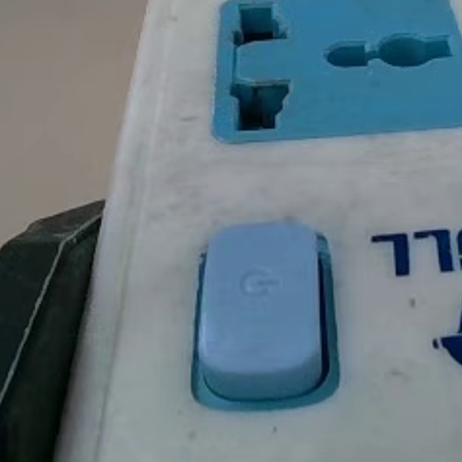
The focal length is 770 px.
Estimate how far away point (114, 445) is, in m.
0.062
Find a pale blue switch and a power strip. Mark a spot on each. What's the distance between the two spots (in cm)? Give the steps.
Pale blue switch: pixel (260, 308), depth ≈ 6.8 cm
Power strip: pixel (383, 334), depth ≈ 6.8 cm
Difference in the image plane ≈ 1.1 cm
Depth difference = 6.8 − 6.8 = 0.0 cm
Distance = √(difference in the image plane² + depth difference²) = √(1.1² + 0.0²) = 1.1 cm
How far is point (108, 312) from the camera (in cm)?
7.2
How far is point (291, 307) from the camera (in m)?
0.068
